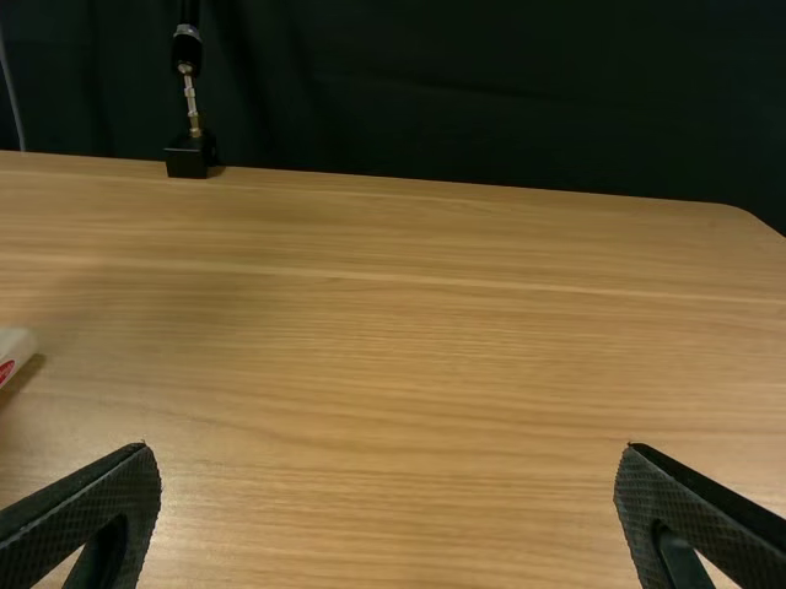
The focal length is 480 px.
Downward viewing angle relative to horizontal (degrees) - 35°
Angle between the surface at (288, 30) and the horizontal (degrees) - 87°
